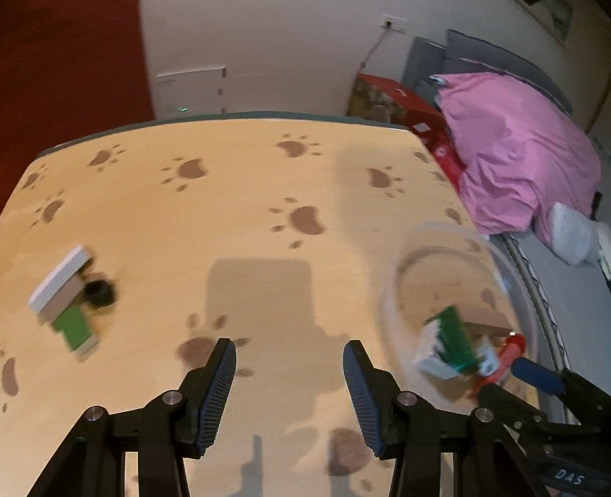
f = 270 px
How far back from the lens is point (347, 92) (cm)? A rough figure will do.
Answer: 152
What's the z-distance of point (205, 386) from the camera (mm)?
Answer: 73
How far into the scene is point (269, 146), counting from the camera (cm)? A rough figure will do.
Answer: 38
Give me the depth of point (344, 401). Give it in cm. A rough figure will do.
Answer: 20
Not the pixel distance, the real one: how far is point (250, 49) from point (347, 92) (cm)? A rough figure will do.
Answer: 65
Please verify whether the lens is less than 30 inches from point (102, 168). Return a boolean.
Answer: True
